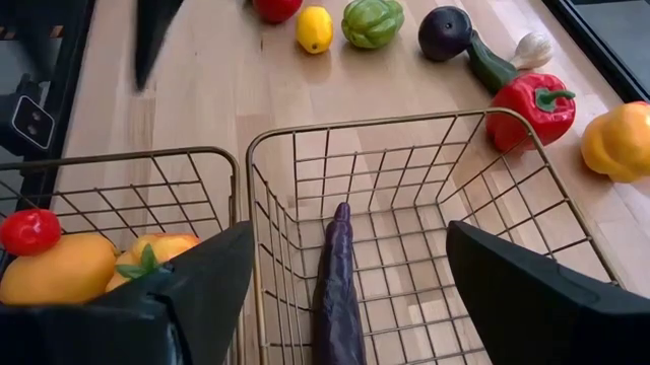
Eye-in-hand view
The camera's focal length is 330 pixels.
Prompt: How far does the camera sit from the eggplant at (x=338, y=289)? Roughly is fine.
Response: Close to 27 cm.

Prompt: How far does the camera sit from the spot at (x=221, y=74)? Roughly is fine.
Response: About 43 cm from the camera.

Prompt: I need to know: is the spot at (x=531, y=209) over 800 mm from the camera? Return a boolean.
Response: false

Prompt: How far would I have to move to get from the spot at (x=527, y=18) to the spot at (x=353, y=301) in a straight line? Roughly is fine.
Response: Around 55 cm.

